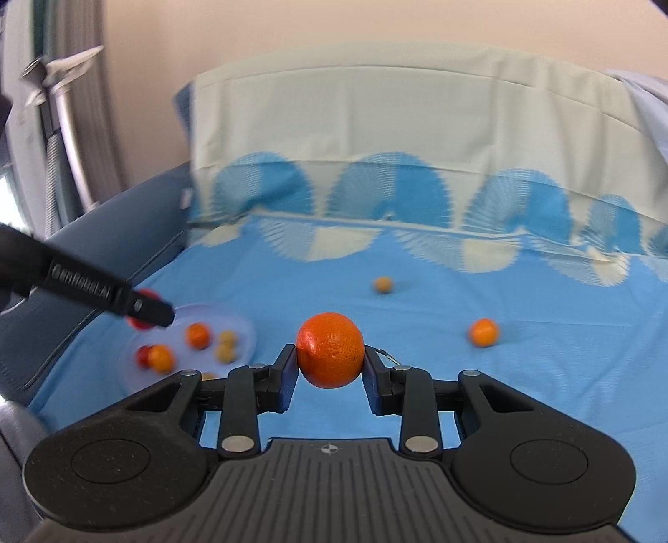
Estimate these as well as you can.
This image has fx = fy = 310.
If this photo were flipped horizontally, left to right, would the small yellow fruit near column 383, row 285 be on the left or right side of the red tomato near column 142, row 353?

Left

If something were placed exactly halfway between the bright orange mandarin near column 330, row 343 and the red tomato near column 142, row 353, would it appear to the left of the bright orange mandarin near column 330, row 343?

Yes

